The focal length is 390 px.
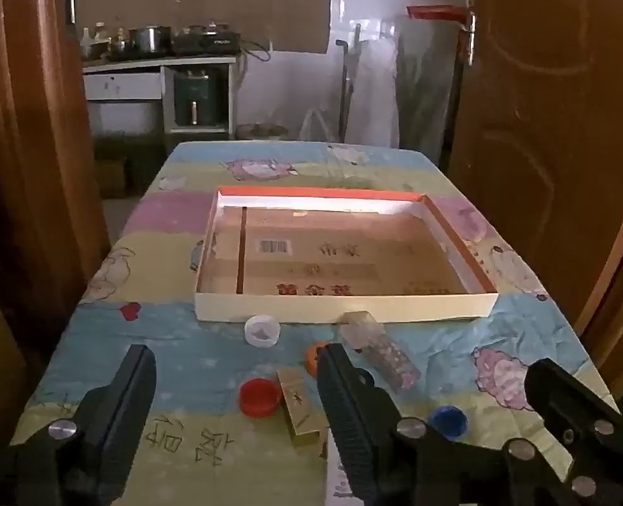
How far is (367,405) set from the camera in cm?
8.9

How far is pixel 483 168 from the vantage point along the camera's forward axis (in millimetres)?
1080

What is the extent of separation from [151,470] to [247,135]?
1983mm

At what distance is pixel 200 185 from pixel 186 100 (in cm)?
140.3

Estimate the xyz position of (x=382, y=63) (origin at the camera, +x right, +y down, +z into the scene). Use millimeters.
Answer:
(323, -772, 1470)

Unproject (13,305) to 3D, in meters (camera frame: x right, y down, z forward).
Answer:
(-0.253, 0.047, 0.262)

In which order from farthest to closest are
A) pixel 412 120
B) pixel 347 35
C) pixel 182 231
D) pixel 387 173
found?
pixel 347 35 → pixel 412 120 → pixel 387 173 → pixel 182 231

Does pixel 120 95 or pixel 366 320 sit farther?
pixel 120 95

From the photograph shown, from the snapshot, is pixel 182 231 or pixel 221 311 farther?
pixel 182 231

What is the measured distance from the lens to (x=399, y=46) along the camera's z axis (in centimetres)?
202.0

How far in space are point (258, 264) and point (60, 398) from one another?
243 millimetres

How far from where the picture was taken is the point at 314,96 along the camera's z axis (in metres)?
2.17

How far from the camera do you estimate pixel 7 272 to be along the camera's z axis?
0.853 ft

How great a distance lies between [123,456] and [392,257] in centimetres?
40.5

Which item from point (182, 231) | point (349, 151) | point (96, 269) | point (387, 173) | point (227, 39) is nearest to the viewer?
point (96, 269)

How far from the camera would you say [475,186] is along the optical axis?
1138mm

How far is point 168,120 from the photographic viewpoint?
1.75 meters

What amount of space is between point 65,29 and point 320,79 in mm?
2042

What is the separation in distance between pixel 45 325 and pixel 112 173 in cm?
177.7

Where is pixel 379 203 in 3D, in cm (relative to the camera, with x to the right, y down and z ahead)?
(9.7, -6.9, 54.3)

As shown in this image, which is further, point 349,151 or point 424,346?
point 349,151

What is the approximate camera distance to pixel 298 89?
2.13 meters

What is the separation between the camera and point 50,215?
0.30 metres
